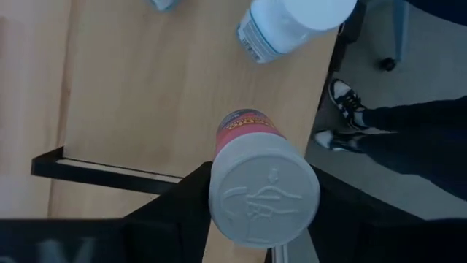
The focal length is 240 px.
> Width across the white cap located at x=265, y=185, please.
0.037 metres
